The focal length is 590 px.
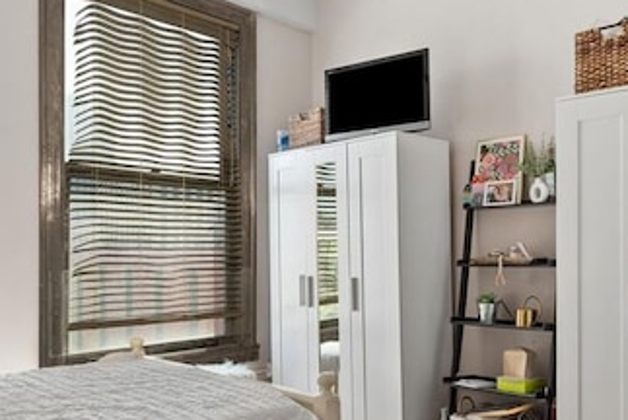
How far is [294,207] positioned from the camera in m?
3.93

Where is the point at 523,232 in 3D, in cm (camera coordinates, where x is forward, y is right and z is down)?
(332, 122, 13)

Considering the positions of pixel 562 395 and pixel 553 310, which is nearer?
pixel 562 395

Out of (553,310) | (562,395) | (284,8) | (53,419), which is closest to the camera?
(53,419)

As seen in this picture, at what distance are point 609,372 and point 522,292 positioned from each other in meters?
0.89

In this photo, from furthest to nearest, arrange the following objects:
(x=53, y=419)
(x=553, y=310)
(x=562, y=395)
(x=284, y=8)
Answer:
(x=284, y=8) > (x=553, y=310) > (x=562, y=395) > (x=53, y=419)

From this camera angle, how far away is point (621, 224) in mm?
2473

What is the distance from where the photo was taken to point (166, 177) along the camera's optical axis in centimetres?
379

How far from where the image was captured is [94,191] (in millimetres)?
3502

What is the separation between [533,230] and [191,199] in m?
2.12

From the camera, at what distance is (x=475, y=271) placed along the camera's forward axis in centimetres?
355

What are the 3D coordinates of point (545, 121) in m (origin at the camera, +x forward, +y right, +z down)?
(3.27, 1.30, -0.49)

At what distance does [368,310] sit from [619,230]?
4.99ft

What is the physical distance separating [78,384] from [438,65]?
9.04ft

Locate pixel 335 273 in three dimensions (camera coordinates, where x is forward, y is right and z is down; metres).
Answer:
(3.70, 0.15, 0.40)

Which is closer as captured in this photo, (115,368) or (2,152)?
(115,368)

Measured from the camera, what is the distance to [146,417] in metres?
1.87

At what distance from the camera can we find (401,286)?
3.33m

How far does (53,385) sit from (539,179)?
8.18 ft

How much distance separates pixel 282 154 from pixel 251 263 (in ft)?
2.55

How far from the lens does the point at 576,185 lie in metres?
2.63

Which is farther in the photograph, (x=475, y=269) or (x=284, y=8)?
(x=284, y=8)

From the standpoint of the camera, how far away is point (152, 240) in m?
3.69
